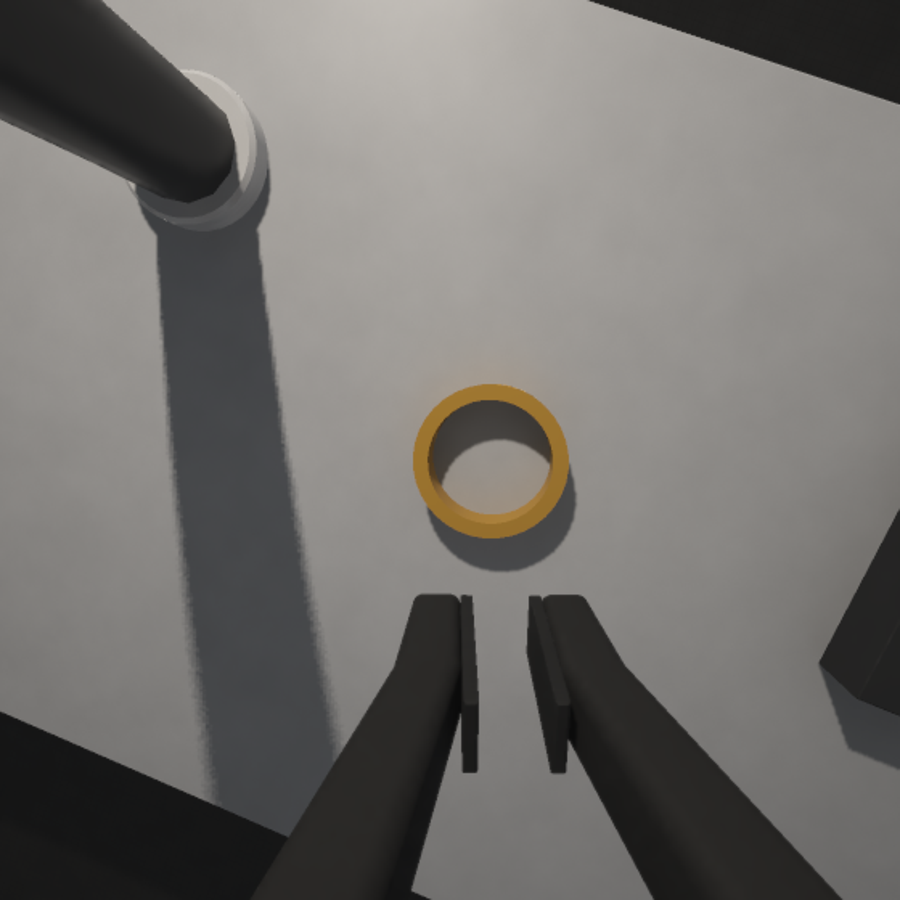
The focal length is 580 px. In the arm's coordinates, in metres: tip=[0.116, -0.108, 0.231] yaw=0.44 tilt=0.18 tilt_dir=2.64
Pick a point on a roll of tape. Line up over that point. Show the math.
Roll of tape: pixel (468, 516)
Spot straight below the gripper: (509, 455)
Gap right in the image ≈ -0.025 m
Gap up in the image ≈ -0.037 m
Image right, in the arm's axes = (cos(yaw), sin(yaw)) = (cos(0.44), sin(0.44)) = (0.905, 0.426)
Image up, in the arm's axes = (-sin(yaw), cos(yaw)) = (-0.426, 0.905)
Move = gap right × image right + gap up × image up = -0.025 × (0.905, 0.426) + (-0.037) × (-0.426, 0.905) = (-0.007, -0.044) m
Target = tip + move = (0.116, -0.108) + (-0.007, -0.044) = (0.109, -0.152) m
Length of the move = √((-0.007)² + (-0.044)²) = 0.045 m
Lined up to begin with (within 0.02 m)? 0.045 ≥ 0.02, so no
